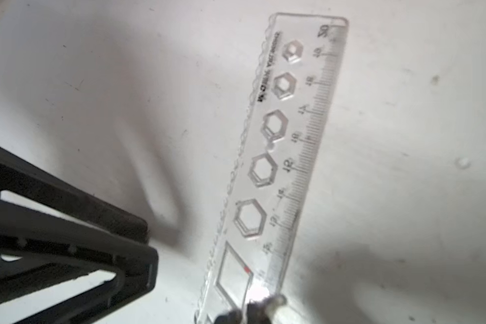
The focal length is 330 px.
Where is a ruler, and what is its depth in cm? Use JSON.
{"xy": [300, 62], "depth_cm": 11.9}
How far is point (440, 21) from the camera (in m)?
0.099
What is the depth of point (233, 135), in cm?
12.9
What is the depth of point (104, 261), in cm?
11.6
